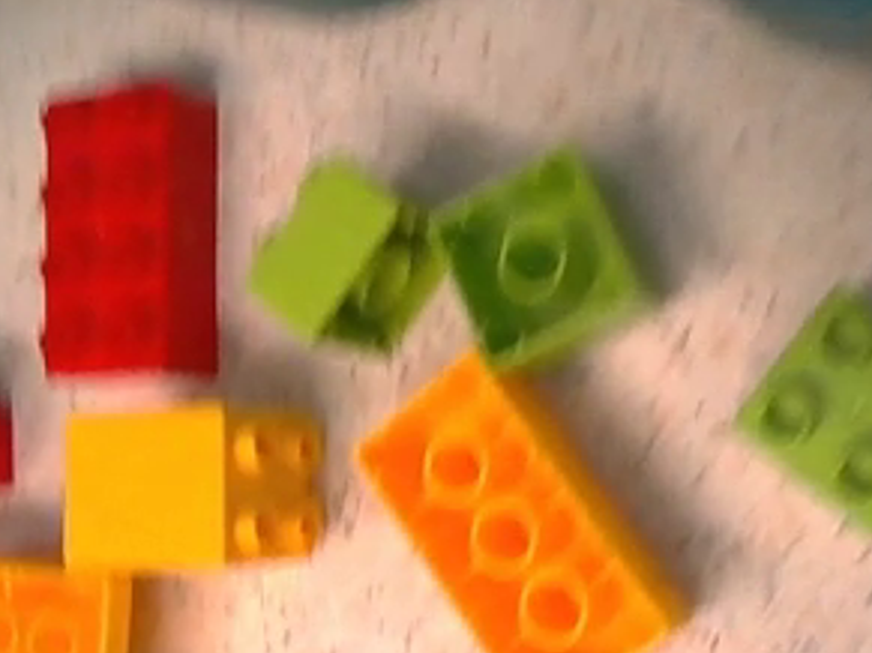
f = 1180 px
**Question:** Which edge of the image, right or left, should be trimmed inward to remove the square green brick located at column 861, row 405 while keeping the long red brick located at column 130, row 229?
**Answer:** right

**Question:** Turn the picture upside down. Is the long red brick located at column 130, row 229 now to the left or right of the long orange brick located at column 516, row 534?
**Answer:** right

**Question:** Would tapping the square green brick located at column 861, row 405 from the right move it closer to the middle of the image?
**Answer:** yes

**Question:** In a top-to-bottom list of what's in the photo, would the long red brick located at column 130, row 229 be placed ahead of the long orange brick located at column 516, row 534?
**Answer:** yes

